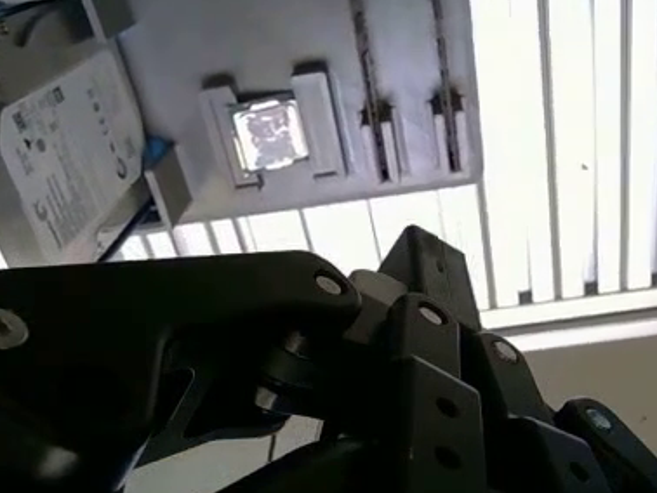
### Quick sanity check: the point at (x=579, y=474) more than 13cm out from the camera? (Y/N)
N

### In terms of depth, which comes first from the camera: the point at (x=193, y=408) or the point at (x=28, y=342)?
point at (x=28, y=342)

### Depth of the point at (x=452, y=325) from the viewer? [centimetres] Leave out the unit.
11.8

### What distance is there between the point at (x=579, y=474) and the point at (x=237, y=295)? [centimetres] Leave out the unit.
5.4

